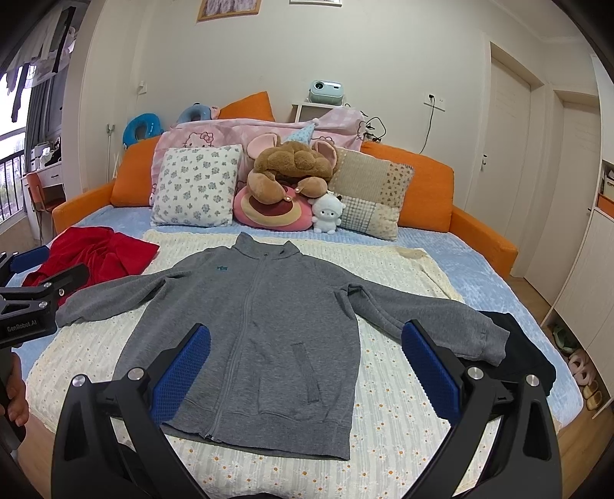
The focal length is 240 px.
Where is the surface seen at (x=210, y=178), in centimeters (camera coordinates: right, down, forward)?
(-40.7, -32.4, 89.9)

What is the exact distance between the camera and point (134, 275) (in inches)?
20.56

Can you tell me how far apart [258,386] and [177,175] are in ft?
2.996

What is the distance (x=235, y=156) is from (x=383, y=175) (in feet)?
2.153

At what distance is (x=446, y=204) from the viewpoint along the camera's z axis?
1.080 m

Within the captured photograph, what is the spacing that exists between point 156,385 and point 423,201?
1.238m

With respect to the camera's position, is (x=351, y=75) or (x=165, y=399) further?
(x=351, y=75)

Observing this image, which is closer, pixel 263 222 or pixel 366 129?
pixel 263 222

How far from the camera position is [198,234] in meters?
0.821

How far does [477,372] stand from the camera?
0.199 ft

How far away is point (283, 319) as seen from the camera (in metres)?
0.467

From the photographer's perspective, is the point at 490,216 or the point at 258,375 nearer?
the point at 258,375

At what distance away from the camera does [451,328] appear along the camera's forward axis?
38.8 cm

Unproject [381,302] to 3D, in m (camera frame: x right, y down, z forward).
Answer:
(0.172, 0.110, 0.518)

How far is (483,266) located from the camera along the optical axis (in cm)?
76.6

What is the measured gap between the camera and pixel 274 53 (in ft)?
3.298

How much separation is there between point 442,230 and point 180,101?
1.761 metres

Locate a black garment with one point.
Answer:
(526, 353)
